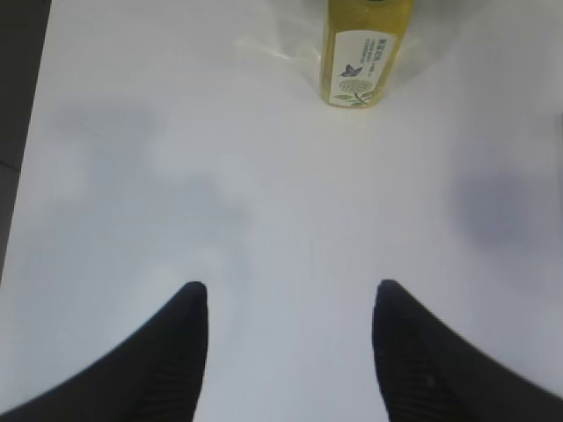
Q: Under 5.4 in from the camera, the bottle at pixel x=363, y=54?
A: no
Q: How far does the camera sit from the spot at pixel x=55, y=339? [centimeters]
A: That's 39.1 cm.
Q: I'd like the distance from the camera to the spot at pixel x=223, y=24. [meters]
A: Roughly 0.458 m from the viewpoint.
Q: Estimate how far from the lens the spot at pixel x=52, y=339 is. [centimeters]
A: I'd estimate 39.1 cm.
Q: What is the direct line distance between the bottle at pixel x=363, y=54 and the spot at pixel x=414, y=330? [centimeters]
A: About 28.3 cm, straight-line.
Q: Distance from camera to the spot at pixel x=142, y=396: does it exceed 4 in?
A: no
